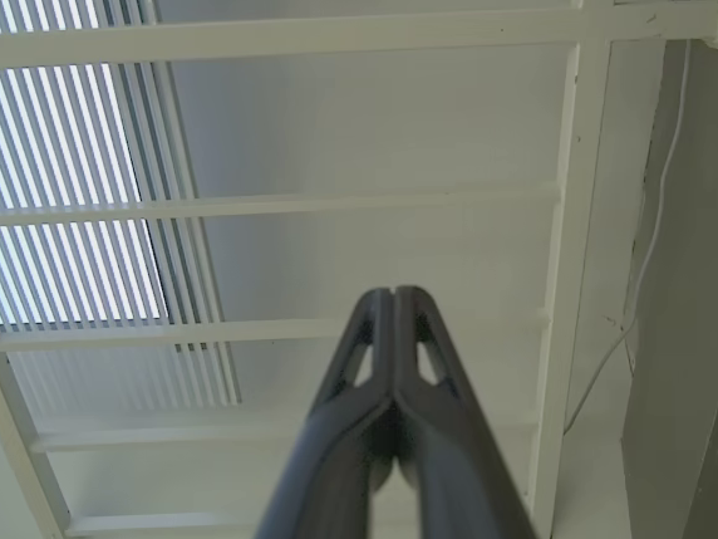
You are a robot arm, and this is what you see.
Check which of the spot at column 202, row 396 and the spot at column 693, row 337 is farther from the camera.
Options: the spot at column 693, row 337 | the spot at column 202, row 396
the spot at column 202, row 396

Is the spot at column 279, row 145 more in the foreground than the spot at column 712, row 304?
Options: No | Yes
No

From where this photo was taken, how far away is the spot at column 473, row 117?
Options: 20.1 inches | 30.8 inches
30.8 inches

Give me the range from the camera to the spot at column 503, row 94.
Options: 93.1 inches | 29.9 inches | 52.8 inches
29.9 inches

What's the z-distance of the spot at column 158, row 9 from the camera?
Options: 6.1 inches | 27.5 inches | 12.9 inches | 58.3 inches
27.5 inches

